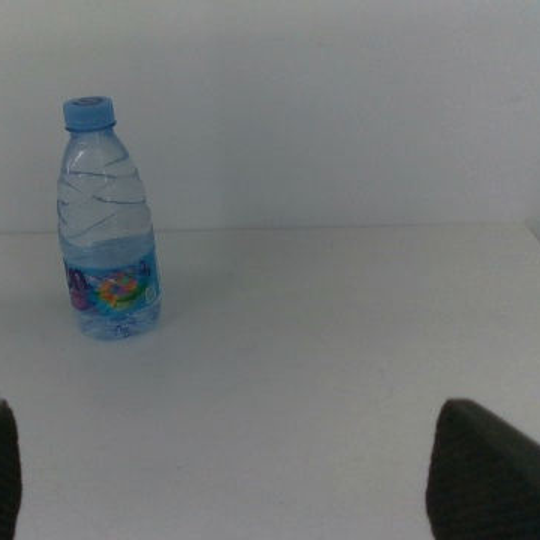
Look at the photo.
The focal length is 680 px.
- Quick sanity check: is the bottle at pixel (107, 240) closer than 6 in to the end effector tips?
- No.
